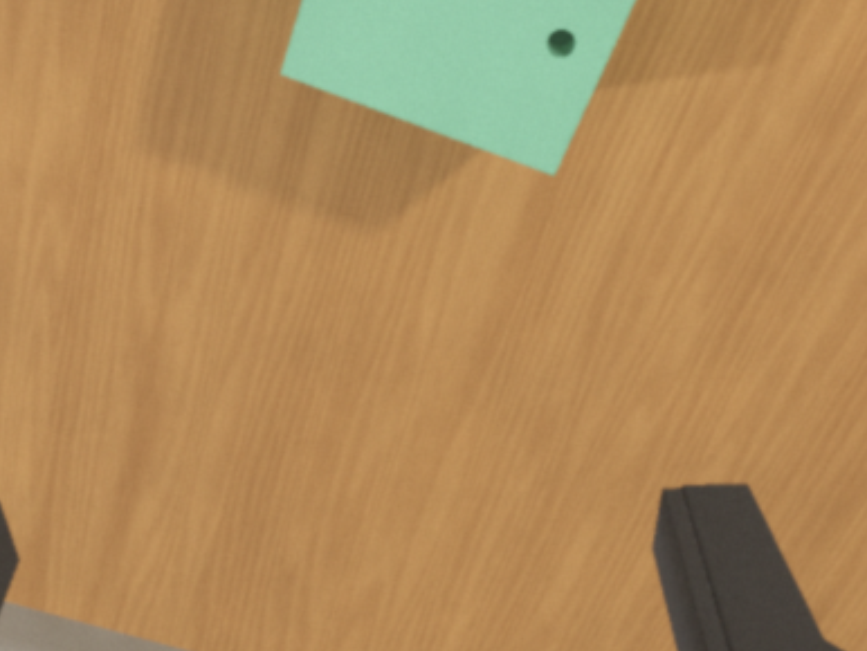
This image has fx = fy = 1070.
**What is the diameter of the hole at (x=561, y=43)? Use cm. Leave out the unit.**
0.6

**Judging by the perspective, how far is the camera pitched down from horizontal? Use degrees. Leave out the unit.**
58

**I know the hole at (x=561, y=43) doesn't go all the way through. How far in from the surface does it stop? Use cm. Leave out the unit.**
0.8

